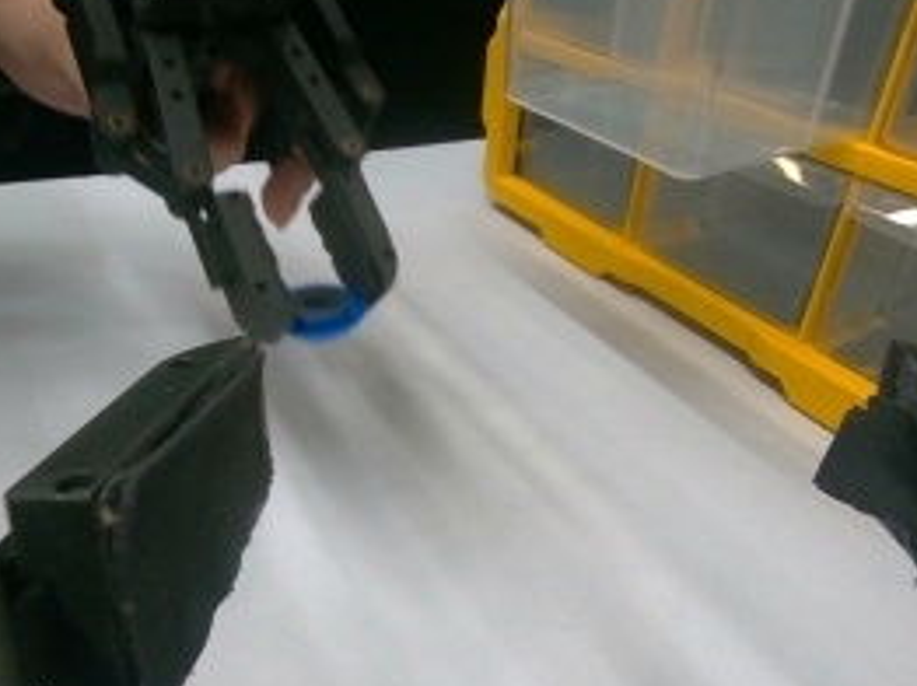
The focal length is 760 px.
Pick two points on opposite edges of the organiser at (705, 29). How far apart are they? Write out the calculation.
True size ≈ 15.4 cm
Opposite edges: (509, 49), (894, 49)
Apparent size = 894 - 509 = 385 px
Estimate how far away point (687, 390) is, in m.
0.361
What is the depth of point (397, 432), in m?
0.315
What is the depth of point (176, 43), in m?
0.215
